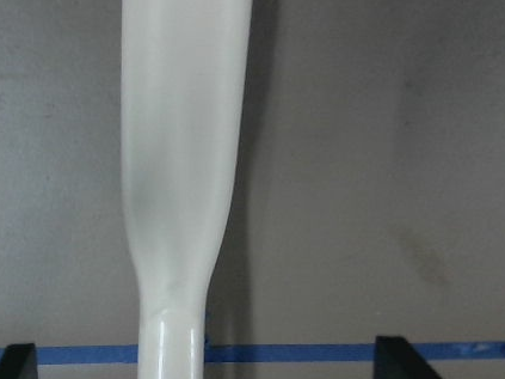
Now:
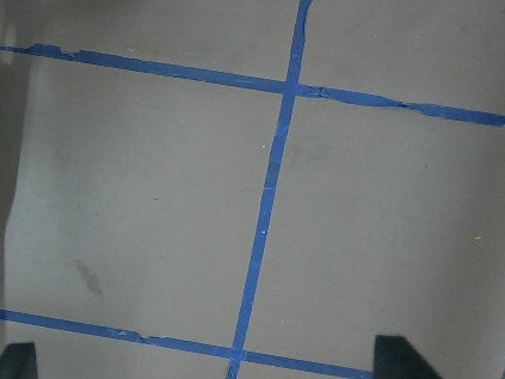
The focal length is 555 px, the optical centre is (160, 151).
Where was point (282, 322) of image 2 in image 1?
out of view
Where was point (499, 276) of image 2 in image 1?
out of view
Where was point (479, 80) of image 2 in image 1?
out of view
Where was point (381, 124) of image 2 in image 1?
out of view
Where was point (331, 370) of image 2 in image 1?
out of view
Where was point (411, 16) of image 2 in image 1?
out of view
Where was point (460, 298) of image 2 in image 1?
out of view
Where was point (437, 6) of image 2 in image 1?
out of view
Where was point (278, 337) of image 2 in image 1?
out of view
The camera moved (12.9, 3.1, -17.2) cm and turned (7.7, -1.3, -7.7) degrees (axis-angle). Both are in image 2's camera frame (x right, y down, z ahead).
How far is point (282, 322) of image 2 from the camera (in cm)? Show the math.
Match in image 1: out of view, so can't triangulate
Depth ≈ 48.8 cm
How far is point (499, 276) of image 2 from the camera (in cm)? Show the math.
Match in image 1: out of view, so can't triangulate
Depth ≈ 47.0 cm
